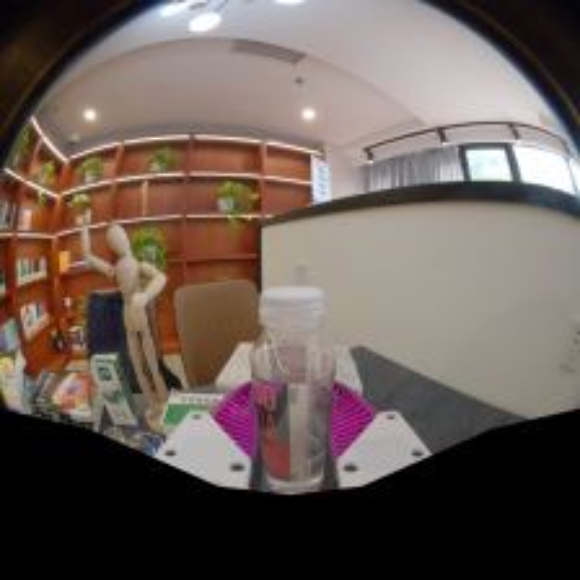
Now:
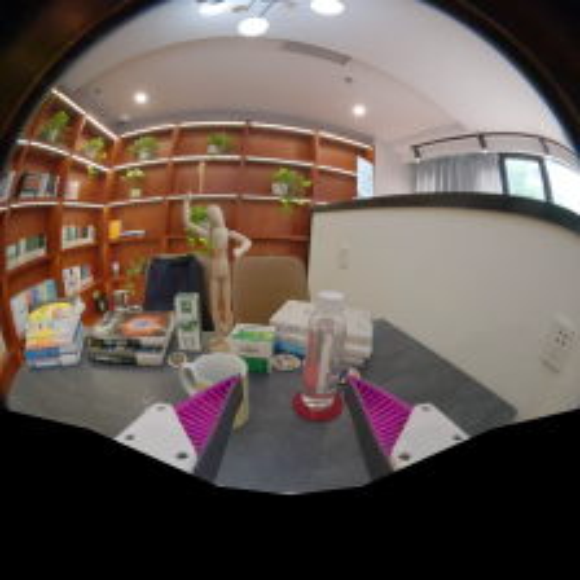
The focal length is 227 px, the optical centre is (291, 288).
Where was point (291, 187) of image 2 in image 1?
[237, 202]
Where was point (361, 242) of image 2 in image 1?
[322, 255]
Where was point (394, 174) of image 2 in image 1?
[346, 179]
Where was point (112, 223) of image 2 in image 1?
[61, 255]
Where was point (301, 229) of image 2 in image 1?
[251, 245]
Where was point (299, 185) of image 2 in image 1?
[245, 198]
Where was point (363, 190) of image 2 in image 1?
[320, 194]
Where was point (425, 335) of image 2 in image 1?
[419, 361]
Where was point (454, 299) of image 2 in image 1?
[455, 315]
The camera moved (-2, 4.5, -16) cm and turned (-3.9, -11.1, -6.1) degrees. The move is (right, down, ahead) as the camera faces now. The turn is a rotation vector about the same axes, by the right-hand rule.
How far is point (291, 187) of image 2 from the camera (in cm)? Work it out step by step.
In image 1: (237, 202)
Lens distortion: too large to triangulate
Estimated depth ≈ 220.5 cm
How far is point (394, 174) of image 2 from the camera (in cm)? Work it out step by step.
In image 1: (346, 179)
Lens distortion: too large to triangulate
Estimated depth ≈ 239.6 cm
